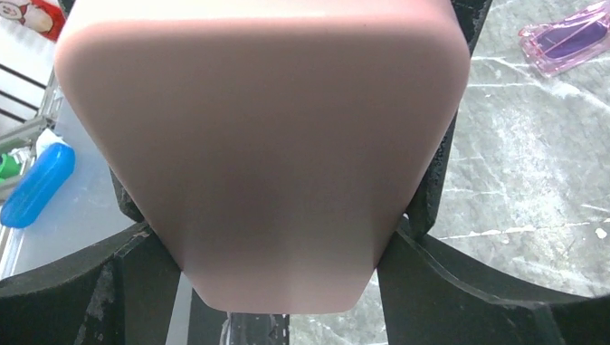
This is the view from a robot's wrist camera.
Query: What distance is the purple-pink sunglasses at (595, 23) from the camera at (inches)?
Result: 13.0 in
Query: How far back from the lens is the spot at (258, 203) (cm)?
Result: 9.2 cm
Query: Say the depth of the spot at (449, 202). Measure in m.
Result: 0.343 m
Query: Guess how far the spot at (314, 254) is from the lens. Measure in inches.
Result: 4.6 in
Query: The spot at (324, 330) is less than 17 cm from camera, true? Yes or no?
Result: no
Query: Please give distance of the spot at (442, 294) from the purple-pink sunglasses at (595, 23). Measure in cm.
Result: 36.1 cm
